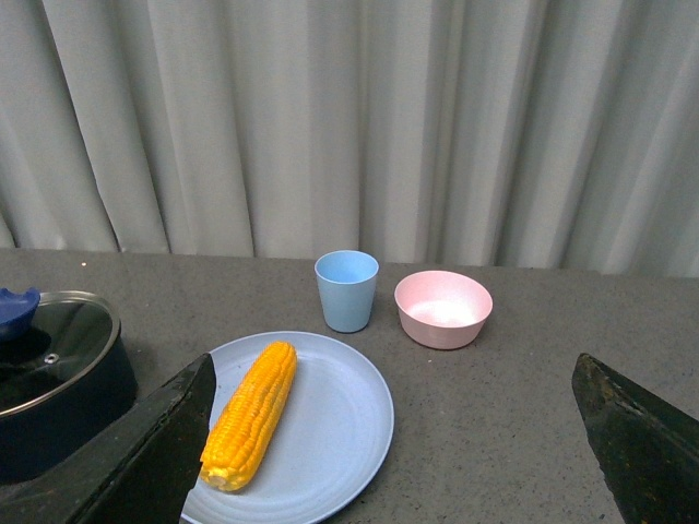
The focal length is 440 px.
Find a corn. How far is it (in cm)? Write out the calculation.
Position in the image: (238, 439)
Edge pixels: (227, 405), (276, 425)
Apparent size = √((276 - 227)² + (425 - 405)²) = 53 px
Physical size ≈ 4.7 cm
Depth = focal length × physical size / apparent size = 440 × 4.7 / 53 = 39.0 cm
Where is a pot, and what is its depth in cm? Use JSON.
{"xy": [69, 397], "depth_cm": 36.8}
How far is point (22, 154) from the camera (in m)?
0.647
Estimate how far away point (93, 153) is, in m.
0.622
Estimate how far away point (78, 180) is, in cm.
66.6
